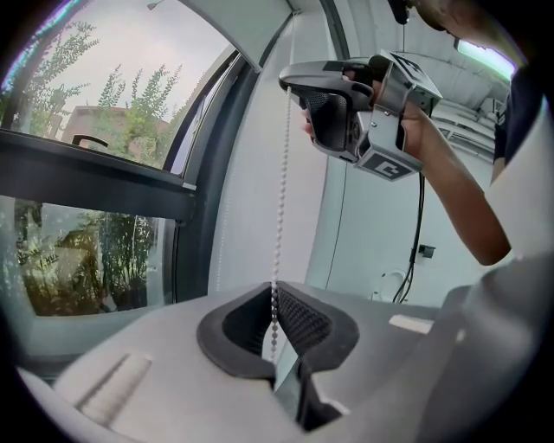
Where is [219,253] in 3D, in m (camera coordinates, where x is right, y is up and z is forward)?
(-0.128, -0.078, 0.285)

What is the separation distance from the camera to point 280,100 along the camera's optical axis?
242mm

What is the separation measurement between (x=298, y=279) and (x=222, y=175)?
0.27m

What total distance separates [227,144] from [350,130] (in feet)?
0.87

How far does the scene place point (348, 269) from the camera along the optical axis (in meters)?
1.27

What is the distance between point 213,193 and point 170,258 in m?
0.27

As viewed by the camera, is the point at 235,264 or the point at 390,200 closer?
the point at 235,264

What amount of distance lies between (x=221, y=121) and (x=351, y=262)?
5.158 ft

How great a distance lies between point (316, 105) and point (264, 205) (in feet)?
0.57

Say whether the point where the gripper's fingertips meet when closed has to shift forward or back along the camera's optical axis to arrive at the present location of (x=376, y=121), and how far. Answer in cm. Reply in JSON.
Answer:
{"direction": "back", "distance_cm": 2.6}

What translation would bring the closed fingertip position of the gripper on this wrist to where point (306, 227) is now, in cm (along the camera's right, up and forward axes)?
(3.9, 4.1, 7.6)

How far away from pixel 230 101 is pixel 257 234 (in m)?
0.36

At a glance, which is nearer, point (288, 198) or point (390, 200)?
point (288, 198)

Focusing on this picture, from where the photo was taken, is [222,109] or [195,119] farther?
[195,119]

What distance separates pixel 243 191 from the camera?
0.26 metres

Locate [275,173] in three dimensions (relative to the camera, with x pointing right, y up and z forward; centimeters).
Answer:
(0.2, 8.3, 22.8)

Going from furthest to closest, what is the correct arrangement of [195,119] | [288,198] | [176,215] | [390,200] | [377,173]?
[390,200], [195,119], [176,215], [288,198], [377,173]

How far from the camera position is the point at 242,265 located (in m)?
0.25

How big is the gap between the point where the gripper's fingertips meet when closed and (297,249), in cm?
8.4

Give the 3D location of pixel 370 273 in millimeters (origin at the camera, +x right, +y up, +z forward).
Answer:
(1030, -583, 1152)

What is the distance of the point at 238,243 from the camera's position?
0.26 metres

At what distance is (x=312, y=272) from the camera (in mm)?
189

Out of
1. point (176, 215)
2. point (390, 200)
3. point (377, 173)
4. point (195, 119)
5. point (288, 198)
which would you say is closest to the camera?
point (377, 173)

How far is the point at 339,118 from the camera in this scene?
128mm

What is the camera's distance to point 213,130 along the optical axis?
10.71 inches

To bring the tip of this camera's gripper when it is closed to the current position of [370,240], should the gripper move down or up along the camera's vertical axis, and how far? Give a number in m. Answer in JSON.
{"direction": "down", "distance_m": 0.170}

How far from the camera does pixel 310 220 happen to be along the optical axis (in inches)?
7.28
